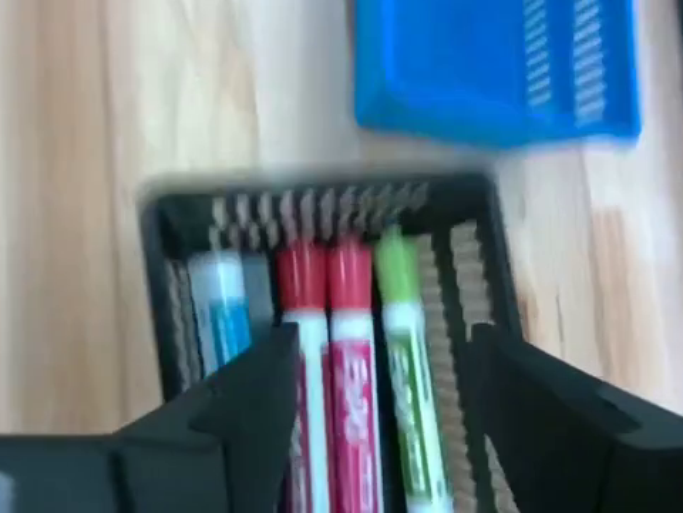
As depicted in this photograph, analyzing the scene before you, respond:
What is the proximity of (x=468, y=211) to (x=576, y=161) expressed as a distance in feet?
0.410

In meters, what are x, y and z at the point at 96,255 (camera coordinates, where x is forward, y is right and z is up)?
(0.163, -0.087, 0.000)

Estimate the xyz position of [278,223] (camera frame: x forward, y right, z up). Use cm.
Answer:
(14.7, -2.0, 1.1)

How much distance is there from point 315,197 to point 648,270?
8.53 inches

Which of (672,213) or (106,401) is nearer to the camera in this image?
(106,401)

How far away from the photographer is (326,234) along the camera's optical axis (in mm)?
162

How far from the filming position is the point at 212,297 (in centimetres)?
14.8

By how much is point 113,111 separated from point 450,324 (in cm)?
15.1

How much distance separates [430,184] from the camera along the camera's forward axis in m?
0.149

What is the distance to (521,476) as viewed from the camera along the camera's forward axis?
0.269ft

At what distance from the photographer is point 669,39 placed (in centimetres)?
29.1

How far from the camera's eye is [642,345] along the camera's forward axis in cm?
24.9

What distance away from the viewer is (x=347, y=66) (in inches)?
8.22

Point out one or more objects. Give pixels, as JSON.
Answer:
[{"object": "black mesh bin", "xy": [310, 200]}]

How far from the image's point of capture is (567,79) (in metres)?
0.217

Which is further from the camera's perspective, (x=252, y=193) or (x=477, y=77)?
(x=477, y=77)

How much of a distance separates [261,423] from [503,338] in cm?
5.2

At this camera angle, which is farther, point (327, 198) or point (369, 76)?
point (369, 76)
